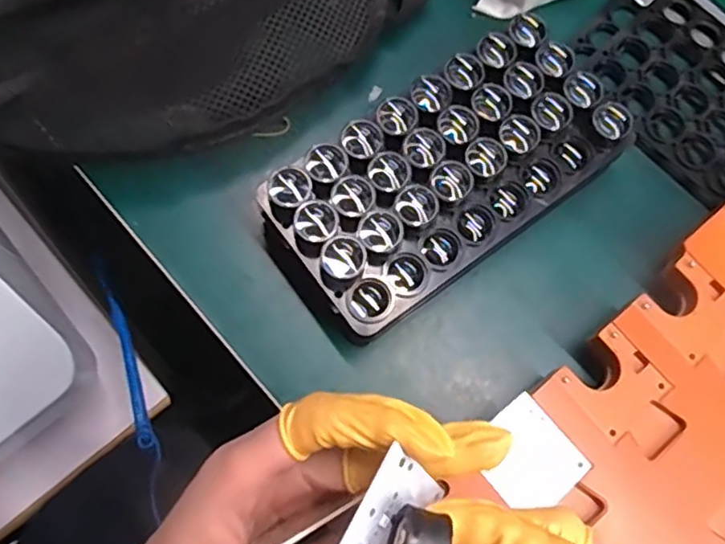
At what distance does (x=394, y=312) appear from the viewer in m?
0.330

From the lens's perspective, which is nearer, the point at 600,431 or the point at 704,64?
the point at 600,431

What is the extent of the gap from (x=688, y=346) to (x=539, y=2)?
0.234 metres

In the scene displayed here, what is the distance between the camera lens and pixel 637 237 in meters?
0.384

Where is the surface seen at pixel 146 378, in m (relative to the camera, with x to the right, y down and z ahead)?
(-0.173, 0.085, 0.505)

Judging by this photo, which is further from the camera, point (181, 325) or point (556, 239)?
point (181, 325)

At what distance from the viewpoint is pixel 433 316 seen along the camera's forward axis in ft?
1.200

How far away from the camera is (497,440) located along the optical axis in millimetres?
215

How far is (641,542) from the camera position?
0.303 meters

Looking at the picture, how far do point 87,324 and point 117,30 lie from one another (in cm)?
29.0

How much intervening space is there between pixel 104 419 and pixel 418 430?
0.418 m

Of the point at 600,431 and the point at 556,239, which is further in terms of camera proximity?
the point at 556,239

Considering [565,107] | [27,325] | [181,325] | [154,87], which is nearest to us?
[565,107]

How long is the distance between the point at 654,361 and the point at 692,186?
130mm

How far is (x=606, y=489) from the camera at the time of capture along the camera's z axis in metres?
0.310

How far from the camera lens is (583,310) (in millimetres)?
369

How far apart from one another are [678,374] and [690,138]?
15.5 cm

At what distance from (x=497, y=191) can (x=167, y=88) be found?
0.208 metres

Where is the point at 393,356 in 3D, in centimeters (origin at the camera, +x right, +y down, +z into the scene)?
(1.8, 4.8, 35.7)

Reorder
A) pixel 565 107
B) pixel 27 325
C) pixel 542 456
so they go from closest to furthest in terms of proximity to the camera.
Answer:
pixel 542 456
pixel 565 107
pixel 27 325

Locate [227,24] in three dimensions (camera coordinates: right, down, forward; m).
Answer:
(-0.082, -0.150, 0.387)

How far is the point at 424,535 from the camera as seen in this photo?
0.188 m

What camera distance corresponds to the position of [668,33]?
0.412 m
